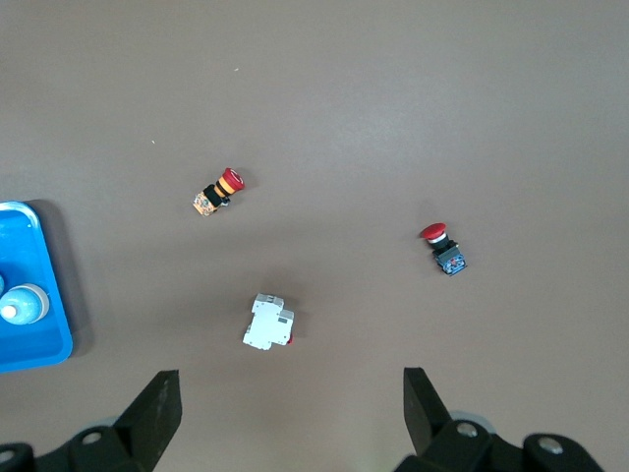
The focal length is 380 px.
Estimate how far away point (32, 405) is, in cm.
65.2
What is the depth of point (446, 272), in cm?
58.8
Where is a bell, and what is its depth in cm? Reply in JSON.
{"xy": [25, 304], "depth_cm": 57.6}
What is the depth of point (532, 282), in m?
0.61
